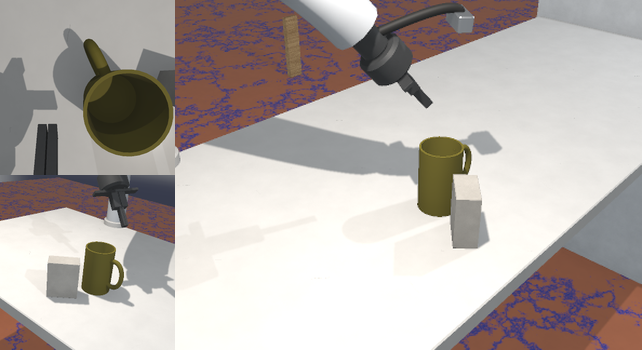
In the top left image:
1. Tell me whether the mug is left or right of the end effector.
right
2. Is the mug beyond where the jaws end up after a 4 cm advance along their pointing direction? Yes or no?
yes
